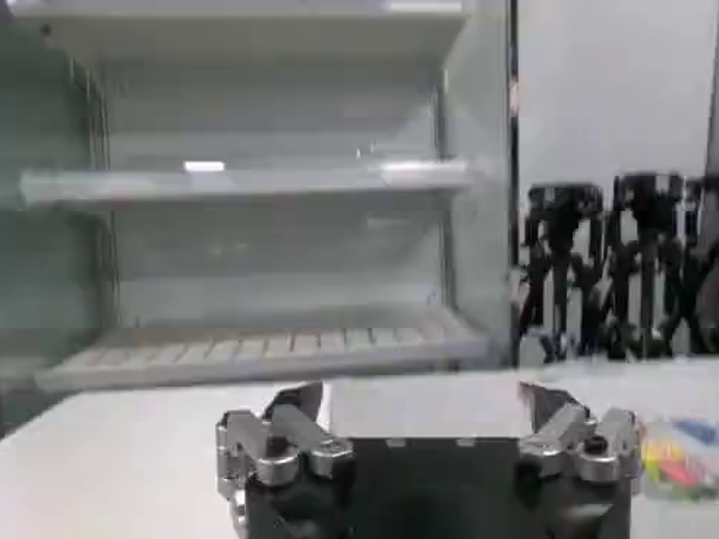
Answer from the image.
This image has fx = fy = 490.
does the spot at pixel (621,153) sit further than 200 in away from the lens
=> No.
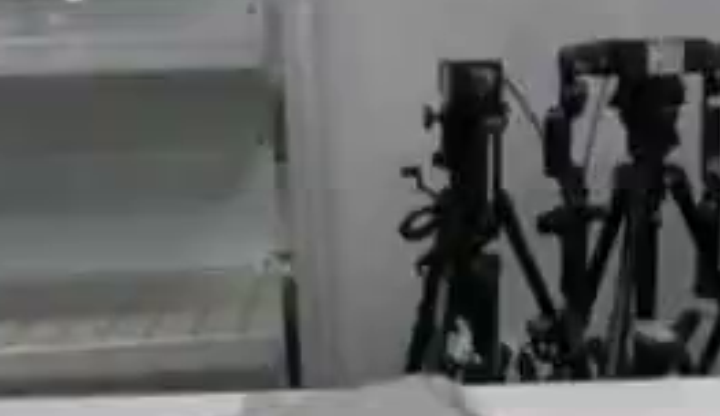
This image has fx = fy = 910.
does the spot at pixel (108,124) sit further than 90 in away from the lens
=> No.
